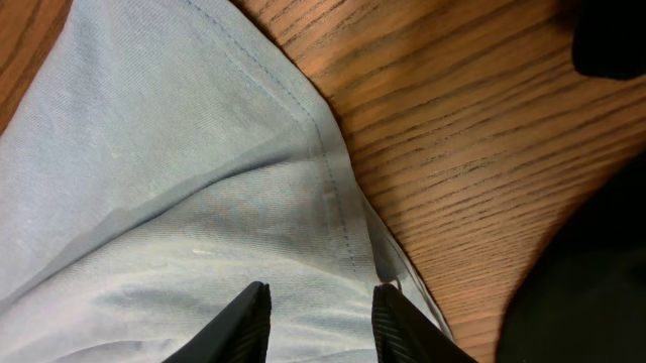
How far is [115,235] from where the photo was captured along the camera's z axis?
180mm

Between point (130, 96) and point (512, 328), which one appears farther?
point (512, 328)

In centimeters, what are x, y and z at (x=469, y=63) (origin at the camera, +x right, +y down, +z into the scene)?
(5.1, -4.0, 11.1)

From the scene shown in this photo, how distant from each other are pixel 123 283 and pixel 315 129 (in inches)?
5.94

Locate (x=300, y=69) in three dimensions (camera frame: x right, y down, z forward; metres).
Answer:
(-0.007, -0.041, 0.122)

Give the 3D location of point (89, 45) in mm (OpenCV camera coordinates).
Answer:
(-93, -54, 130)

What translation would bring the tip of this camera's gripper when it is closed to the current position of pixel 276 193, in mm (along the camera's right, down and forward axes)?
(-20, -29, 53)

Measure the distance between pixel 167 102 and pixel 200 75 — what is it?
0.02m

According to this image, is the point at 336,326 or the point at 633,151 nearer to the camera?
the point at 633,151

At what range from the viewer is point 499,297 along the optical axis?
17.1cm

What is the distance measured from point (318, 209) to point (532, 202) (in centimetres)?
9.0

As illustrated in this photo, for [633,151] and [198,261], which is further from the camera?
[198,261]

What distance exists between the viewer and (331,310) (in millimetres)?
183

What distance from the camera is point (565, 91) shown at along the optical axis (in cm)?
11.1

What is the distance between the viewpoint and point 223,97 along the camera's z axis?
133 millimetres

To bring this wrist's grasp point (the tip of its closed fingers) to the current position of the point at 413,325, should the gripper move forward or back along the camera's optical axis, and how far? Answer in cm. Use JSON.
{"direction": "back", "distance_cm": 2.9}

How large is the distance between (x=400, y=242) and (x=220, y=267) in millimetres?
94

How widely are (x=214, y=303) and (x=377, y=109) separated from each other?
140mm

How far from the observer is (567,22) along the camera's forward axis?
0.10 m

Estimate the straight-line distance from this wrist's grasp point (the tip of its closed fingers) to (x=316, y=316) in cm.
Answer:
10.3

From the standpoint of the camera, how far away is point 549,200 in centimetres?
13.5

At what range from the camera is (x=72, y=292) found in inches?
7.98

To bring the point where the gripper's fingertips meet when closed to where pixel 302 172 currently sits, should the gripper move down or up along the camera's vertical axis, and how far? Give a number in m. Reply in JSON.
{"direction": "up", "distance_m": 0.038}

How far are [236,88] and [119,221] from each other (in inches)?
4.25

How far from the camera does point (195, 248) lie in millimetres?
161

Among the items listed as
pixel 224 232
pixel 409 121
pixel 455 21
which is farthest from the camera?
pixel 224 232

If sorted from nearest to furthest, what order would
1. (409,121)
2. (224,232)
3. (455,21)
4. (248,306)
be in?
(248,306), (455,21), (409,121), (224,232)
